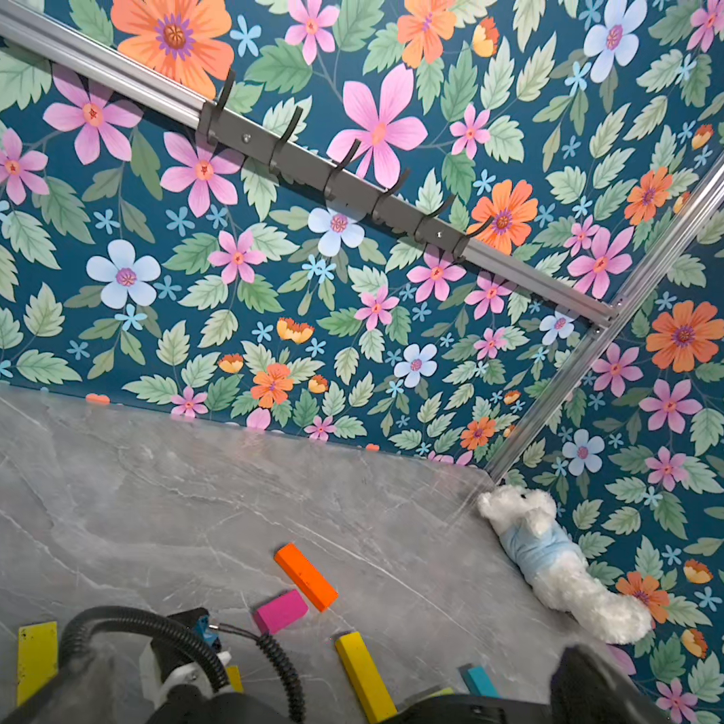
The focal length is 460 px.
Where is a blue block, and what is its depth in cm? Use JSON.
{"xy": [477, 680], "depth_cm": 57.1}
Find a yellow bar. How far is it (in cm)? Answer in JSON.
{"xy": [360, 666], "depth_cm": 51.4}
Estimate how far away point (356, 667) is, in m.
0.510
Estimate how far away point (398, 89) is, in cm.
55.5
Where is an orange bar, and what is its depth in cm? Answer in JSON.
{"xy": [292, 562], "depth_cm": 58.1}
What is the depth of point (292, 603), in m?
0.533
